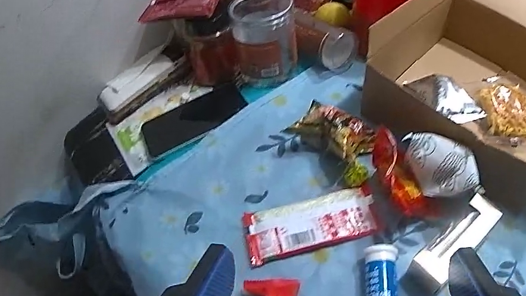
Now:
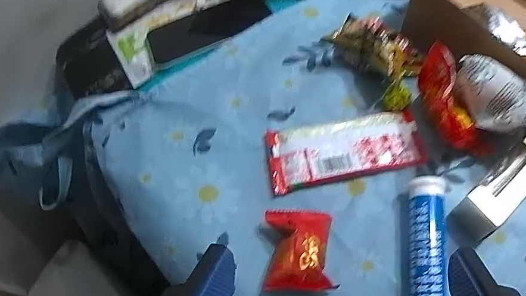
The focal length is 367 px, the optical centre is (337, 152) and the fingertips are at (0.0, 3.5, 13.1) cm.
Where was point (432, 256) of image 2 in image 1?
out of view
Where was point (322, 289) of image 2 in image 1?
out of view
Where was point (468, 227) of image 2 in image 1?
[421, 284]
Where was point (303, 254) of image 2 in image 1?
out of view
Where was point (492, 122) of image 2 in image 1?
[438, 190]
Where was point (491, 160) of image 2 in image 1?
[440, 223]
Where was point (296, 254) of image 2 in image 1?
out of view
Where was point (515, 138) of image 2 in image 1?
[462, 201]
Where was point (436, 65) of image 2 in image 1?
[384, 145]
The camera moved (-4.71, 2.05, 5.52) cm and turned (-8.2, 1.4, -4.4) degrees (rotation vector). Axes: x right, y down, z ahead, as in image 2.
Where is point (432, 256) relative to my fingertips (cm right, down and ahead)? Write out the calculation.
Same point in image 1: out of view, so can't triangulate
Depth ≈ 25.7 cm
Right of the camera ≈ 7.0 cm
Down from the camera ≈ 7.6 cm
Offset = (right, down, depth) - fingertips = (7.0, 7.6, 25.7) - (0.0, 3.5, 13.1) = (7.0, 4.1, 12.6) cm
Is that point where the fingertips would close? no
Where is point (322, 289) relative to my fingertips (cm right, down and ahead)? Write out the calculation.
Same point in image 1: out of view, so can't triangulate
Depth ≈ 26.1 cm
Right of the camera ≈ -1.1 cm
Down from the camera ≈ 10.2 cm
Offset = (right, down, depth) - fingertips = (-1.1, 10.2, 26.1) - (0.0, 3.5, 13.1) = (-1.1, 6.7, 13.0) cm
Is that point where the fingertips would close? no
